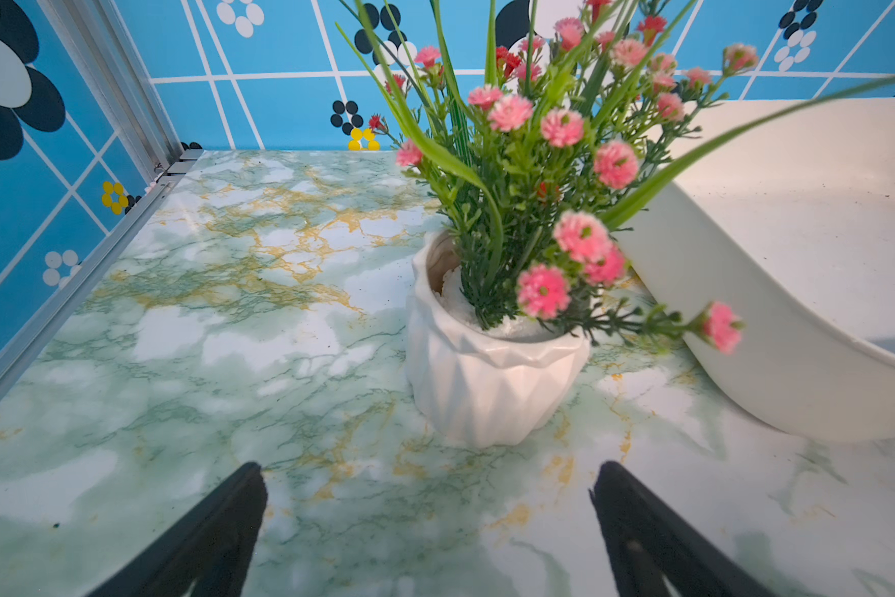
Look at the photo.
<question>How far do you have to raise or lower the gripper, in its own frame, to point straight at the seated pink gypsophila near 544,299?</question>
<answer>Up 53 millimeters.</answer>
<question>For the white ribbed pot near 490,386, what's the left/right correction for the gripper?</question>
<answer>Right 28 millimeters.</answer>
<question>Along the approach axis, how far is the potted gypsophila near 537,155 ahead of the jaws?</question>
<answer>31 millimeters.</answer>
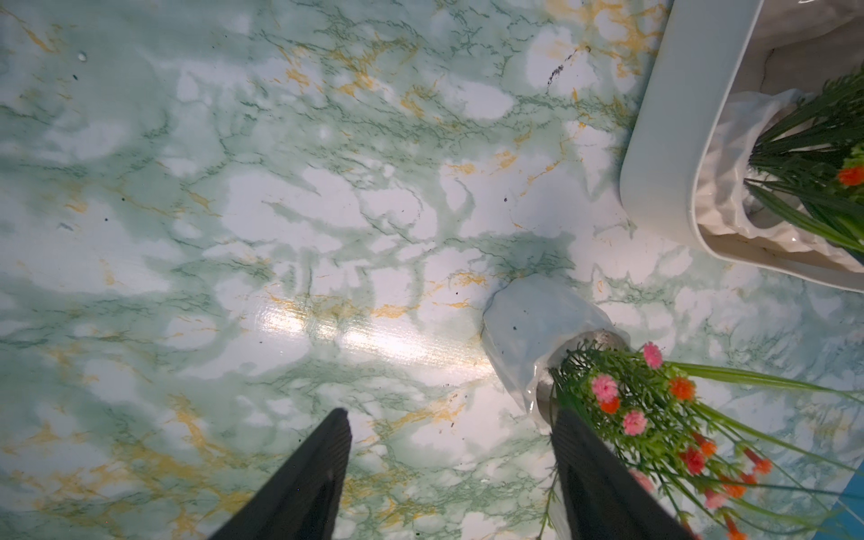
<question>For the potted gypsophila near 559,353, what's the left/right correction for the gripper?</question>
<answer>Right 76 millimeters.</answer>
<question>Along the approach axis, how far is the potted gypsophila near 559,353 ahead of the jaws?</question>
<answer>90 millimeters.</answer>
